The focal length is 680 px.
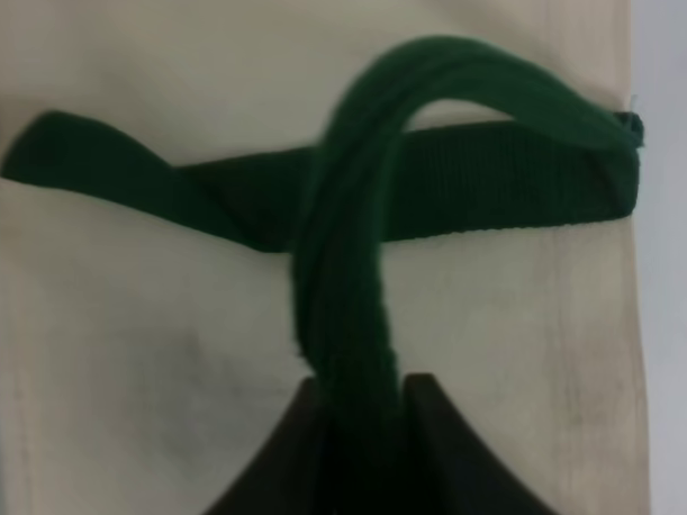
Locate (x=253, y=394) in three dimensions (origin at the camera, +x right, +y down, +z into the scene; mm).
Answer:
(-39, 59, 293)

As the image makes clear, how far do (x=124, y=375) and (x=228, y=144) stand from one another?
108 millimetres

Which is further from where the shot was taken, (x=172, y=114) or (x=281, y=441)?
(x=172, y=114)

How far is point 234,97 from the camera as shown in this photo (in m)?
0.281

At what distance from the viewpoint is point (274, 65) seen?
28.0cm

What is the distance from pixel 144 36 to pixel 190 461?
0.178 metres

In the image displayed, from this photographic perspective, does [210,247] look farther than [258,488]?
Yes

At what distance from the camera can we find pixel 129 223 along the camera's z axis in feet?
0.936

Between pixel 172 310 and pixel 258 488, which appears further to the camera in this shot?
pixel 172 310

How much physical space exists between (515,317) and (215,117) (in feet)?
0.491

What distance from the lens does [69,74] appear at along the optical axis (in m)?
0.283

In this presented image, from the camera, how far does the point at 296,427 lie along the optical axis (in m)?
0.100

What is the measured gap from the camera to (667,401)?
0.300 meters

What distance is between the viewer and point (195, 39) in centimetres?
28.1

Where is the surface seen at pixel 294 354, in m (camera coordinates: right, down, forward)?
(-0.021, 0.042, 0.293)

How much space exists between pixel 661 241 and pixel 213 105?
0.198m

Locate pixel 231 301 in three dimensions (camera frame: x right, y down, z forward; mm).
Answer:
(-48, 19, 290)

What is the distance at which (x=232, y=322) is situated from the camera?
291mm

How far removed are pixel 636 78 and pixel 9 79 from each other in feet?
0.854

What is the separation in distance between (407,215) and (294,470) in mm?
194

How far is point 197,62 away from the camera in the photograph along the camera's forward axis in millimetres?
281
